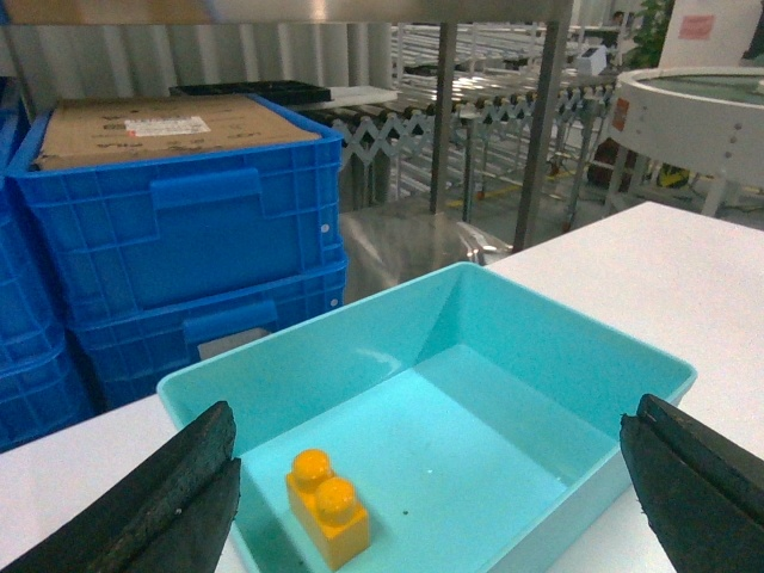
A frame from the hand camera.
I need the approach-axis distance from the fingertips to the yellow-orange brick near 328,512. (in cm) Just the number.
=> 11.5
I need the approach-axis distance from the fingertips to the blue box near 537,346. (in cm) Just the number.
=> 29.3
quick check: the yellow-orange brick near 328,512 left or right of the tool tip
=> left
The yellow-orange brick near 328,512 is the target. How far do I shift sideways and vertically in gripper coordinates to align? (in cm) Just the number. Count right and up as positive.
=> -4.8, -19.8
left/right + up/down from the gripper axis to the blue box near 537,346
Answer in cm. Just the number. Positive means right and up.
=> +13.1, -20.2
